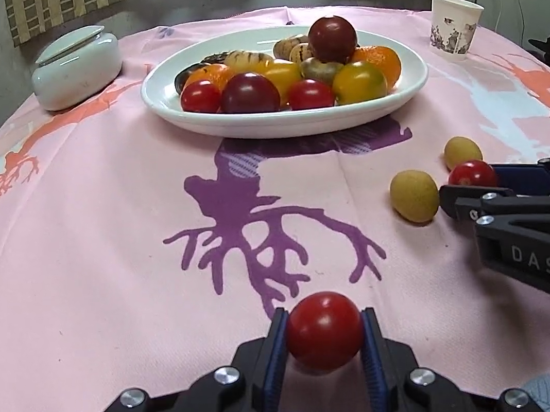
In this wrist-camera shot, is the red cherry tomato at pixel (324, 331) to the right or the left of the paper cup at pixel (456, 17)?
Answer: left
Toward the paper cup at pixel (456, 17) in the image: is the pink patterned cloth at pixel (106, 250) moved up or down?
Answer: up
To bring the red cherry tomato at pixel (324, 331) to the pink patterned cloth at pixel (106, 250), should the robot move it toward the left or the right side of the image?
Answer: left
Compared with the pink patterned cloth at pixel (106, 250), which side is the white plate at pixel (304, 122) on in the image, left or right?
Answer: right
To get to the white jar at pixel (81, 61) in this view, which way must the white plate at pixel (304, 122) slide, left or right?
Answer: left
